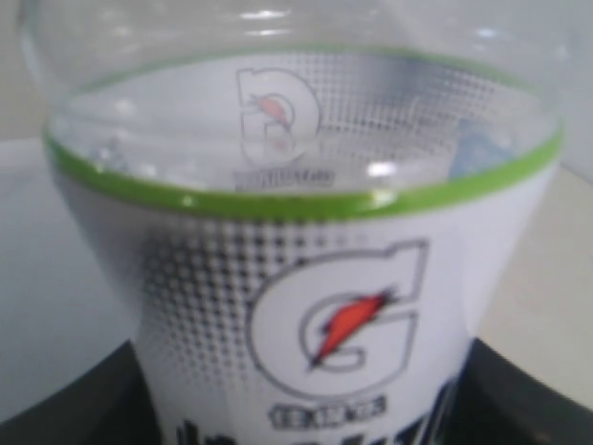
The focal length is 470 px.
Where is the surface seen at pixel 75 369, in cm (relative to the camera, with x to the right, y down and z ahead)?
(-8.6, 5.7, 18.8)

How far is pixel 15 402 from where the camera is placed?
0.577ft

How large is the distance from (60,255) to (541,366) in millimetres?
236

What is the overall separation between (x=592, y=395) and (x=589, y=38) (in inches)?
9.70

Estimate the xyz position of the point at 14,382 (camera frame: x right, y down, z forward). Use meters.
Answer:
(-0.106, 0.060, 0.182)

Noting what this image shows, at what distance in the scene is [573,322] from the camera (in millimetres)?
253

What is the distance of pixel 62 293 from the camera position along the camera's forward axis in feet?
0.706

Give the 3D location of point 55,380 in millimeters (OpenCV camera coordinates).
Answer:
(-92, 60, 184)

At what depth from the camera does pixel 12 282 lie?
0.217 m

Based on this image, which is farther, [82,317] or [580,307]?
[580,307]

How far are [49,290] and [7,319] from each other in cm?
2.0

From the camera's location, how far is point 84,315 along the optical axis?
8.16 inches

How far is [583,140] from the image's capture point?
35.8 centimetres

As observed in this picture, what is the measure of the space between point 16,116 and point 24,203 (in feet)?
0.365

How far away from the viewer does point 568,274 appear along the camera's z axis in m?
0.284

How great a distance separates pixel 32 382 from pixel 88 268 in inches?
2.35

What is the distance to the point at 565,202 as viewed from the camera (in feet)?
1.134

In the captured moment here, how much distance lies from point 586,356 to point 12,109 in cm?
39.5

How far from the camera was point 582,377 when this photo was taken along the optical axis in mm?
224
